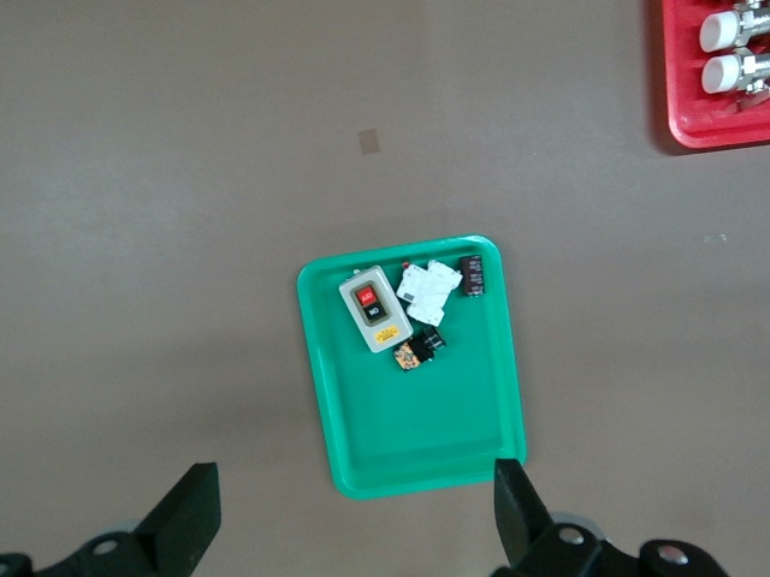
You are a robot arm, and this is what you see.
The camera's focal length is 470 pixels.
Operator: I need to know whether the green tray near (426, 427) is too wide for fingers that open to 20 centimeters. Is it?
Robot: Yes.
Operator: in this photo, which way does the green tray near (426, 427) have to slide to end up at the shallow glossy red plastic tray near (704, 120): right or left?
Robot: Right.
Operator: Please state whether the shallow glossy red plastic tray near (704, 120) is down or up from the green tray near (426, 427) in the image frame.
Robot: Up.
